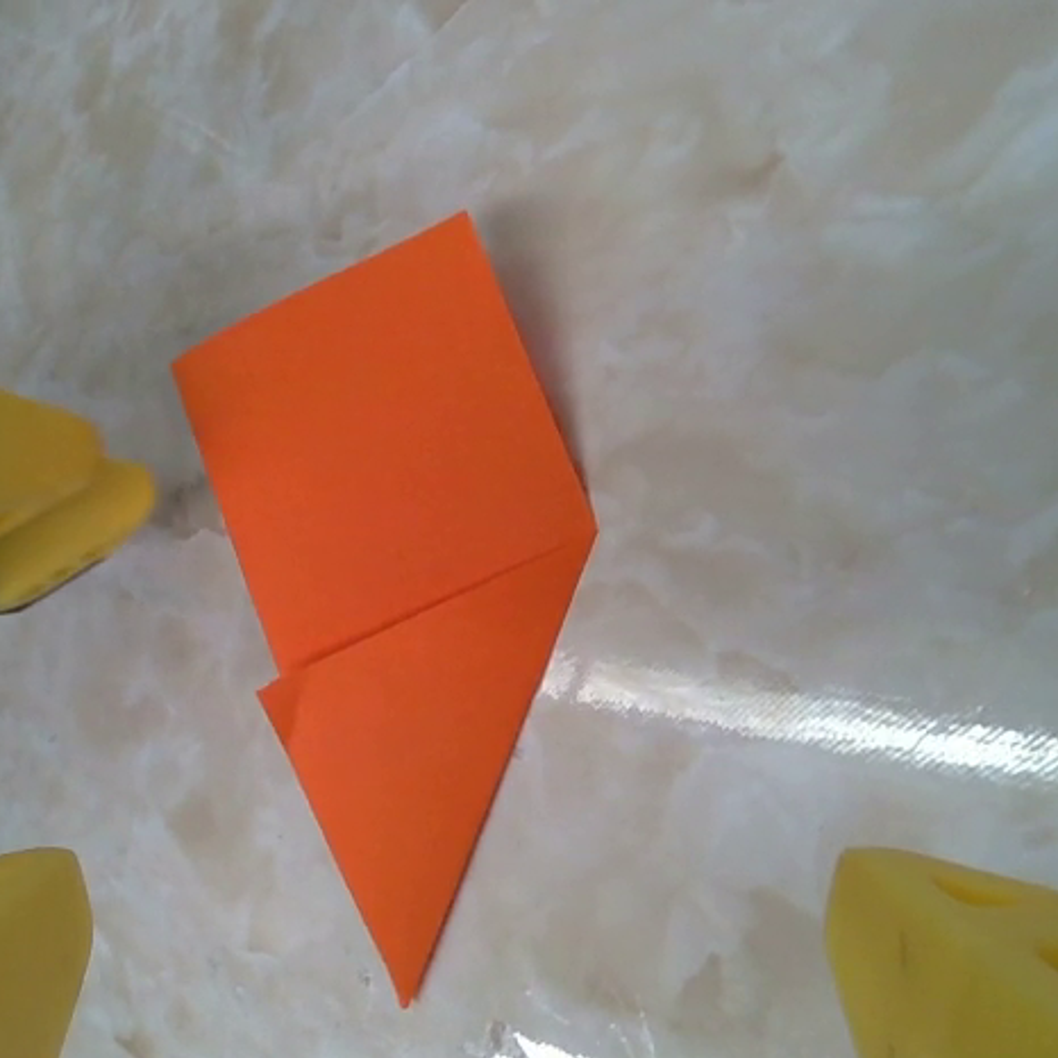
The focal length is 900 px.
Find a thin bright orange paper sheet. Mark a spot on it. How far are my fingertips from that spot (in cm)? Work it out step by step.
Where the fingertips would meet: at (461, 891), depth ≈ 9.3 cm
Thin bright orange paper sheet: at (412, 523), depth ≈ 23.3 cm
Ahead = object depth − fingertip depth = 23.3 − 9.3 = 14.0 cm
Right of the fingertips ≈ -1.2 cm
Down from the fingertips ≈ -4.3 cm
Straight-line distance = √(ahead² + right² + down²) = √(14.0² + (-1.2)² + (-4.3)²) = 14.7 cm
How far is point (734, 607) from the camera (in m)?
0.197
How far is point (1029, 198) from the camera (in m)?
0.174
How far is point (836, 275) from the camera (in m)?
0.195
